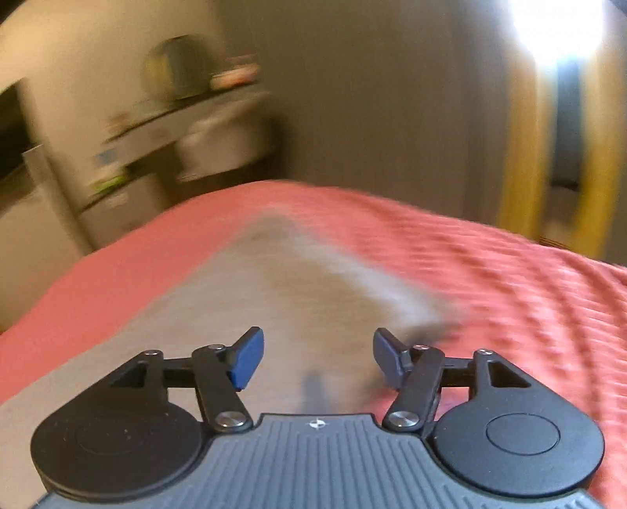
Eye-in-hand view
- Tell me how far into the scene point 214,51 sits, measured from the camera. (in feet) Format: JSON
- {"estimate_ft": 4.9}
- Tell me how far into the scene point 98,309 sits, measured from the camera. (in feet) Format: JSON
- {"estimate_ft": 1.1}
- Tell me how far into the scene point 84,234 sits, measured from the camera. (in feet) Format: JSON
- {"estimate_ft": 4.4}
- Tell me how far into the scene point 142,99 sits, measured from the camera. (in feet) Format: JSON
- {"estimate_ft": 4.6}
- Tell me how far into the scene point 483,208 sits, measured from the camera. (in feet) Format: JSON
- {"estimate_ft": 2.8}
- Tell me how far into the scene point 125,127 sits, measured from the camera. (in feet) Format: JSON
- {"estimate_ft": 4.4}
